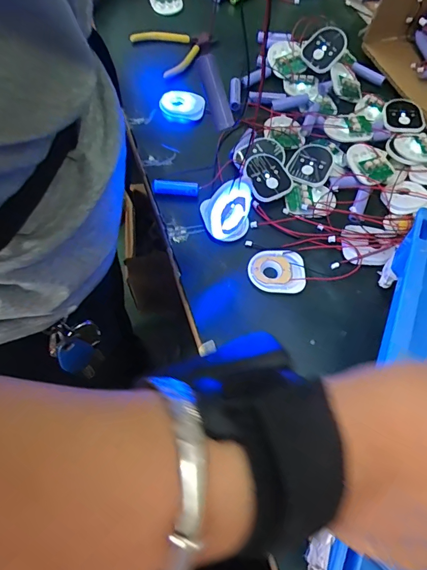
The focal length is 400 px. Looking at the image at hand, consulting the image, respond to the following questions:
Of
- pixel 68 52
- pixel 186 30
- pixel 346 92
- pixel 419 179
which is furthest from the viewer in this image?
pixel 186 30

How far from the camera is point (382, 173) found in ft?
1.52

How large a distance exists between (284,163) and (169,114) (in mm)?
168

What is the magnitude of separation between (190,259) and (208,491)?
345 millimetres

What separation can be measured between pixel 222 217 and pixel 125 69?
1.069 ft

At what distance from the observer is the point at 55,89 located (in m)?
0.21

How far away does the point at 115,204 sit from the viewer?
1.026 feet

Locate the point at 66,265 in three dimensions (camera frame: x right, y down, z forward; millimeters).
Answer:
(-100, -13, 271)

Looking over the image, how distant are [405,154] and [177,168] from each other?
28.1cm

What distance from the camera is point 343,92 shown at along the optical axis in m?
0.54

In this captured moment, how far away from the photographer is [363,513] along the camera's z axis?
0.412ft

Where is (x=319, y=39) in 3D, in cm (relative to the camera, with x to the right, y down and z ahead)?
(14.8, -34.1, 55.3)

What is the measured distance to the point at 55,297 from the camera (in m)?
0.27

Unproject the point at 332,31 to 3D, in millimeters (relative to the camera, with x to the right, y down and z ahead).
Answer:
(163, -348, 548)

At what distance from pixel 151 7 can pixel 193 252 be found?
47.4 centimetres

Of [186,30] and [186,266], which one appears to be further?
[186,30]

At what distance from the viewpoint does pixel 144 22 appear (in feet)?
2.05

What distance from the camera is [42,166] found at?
0.22m

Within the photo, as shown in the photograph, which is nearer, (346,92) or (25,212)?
(25,212)

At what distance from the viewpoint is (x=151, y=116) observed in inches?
20.72

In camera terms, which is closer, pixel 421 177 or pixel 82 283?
pixel 82 283

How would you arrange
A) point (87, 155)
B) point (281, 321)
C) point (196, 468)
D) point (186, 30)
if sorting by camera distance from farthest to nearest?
1. point (186, 30)
2. point (281, 321)
3. point (87, 155)
4. point (196, 468)

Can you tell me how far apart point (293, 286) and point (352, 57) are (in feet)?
1.35
